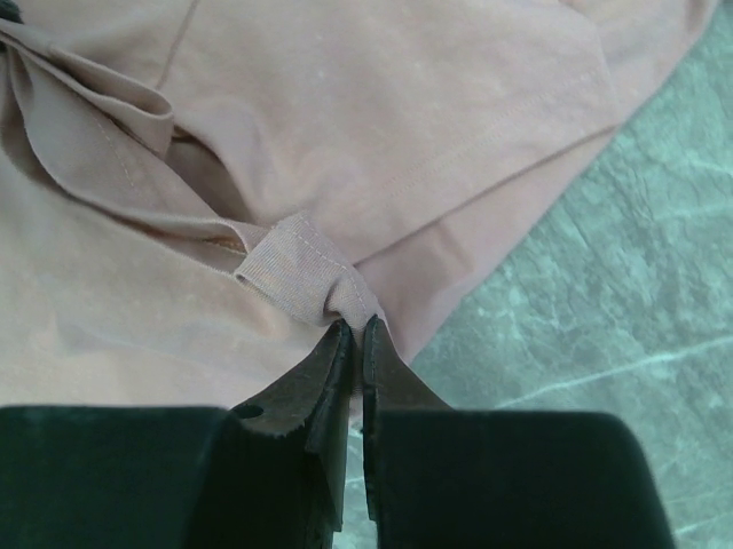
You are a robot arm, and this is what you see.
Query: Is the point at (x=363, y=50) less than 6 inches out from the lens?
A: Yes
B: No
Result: B
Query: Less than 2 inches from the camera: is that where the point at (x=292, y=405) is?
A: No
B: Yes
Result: A
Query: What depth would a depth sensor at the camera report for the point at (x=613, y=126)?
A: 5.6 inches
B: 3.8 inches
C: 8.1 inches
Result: C
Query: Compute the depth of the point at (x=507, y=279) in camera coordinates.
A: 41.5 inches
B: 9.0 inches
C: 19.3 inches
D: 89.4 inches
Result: B
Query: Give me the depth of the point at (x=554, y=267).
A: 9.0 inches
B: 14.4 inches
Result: A
